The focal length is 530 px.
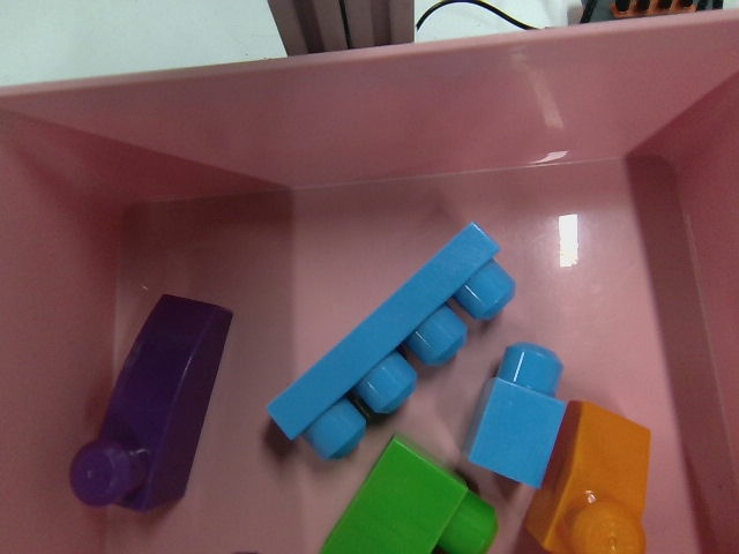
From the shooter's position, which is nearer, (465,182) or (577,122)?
(577,122)

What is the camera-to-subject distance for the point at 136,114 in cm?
22.3

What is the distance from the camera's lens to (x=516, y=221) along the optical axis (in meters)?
0.281

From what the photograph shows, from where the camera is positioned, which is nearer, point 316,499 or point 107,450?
point 107,450

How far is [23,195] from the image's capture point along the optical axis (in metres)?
0.230

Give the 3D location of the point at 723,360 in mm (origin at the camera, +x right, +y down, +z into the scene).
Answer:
(167, 40, 252)

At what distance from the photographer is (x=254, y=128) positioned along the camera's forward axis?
0.782ft

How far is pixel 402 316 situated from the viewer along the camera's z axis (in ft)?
0.805

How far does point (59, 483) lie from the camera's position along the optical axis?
0.776ft

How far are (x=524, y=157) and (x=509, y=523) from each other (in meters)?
0.181

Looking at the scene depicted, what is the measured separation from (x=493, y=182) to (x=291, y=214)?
4.35 inches

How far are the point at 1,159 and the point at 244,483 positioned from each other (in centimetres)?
18.0

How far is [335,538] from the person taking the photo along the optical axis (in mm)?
230

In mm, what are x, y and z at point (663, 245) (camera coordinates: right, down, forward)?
(149, -15, 272)

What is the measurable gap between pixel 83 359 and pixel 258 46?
30.3 centimetres

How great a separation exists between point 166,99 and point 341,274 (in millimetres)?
118

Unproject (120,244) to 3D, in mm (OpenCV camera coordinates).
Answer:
(-139, -17, 296)

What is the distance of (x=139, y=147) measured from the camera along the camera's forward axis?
0.248 meters

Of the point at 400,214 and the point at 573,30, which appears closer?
the point at 573,30

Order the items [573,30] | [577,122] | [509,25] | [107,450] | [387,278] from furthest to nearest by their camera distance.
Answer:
[509,25] > [387,278] > [577,122] > [107,450] > [573,30]

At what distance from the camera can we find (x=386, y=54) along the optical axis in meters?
0.197

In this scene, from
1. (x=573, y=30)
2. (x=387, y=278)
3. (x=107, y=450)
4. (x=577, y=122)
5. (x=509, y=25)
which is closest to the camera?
(x=573, y=30)

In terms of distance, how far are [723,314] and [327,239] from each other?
7.73 inches
